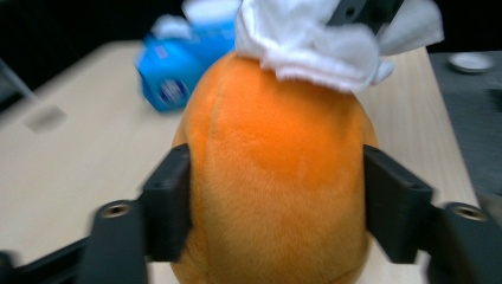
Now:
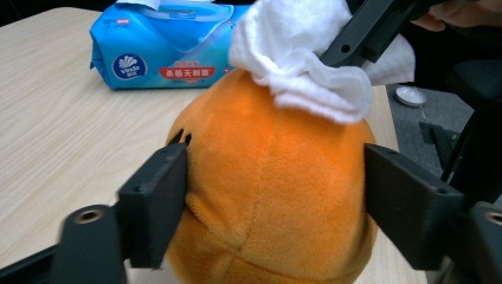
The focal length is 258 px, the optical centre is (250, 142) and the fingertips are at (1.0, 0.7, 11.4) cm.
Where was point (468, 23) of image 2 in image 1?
out of view
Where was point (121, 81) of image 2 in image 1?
[167, 104]
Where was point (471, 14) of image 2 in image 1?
out of view
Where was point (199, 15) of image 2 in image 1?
[224, 30]
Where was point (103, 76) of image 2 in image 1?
[150, 101]
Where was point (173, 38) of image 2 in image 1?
[205, 56]
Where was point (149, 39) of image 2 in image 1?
[185, 63]
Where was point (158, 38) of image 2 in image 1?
[192, 60]
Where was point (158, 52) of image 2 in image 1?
[193, 72]
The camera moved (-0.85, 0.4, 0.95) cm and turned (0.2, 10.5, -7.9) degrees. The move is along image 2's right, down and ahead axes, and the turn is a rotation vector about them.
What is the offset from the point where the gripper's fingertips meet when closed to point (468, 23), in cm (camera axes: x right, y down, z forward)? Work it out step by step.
Same point in image 1: out of view, so can't triangulate
Depth ~ 17.5 cm
Right of the camera ~ 14.9 cm
Down from the camera ~ -8.2 cm
From the fingertips = (right, down, depth) - fingertips = (14.9, -8.2, 17.5) - (1.0, 0.7, 11.4) = (13.9, -8.9, 6.1) cm
Is that point where the fingertips would close? no
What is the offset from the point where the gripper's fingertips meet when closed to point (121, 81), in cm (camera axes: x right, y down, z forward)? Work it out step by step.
Same point in image 1: (167, 104)
Lens distortion: small
With the camera's turn undone = (167, 104) rotated by (-0.2, -10.5, 7.9) degrees = (118, 87)
Shift in y = 87 - 81 = 6 px, too small to triangulate
Depth ~ 28.6 cm
Right of the camera ~ -14.5 cm
Down from the camera ~ -6.8 cm
From the fingertips = (right, down, depth) - fingertips = (-14.5, -6.8, 28.6) - (1.0, 0.7, 11.4) = (-15.5, -7.5, 17.2) cm
Is that point where the fingertips would close? no
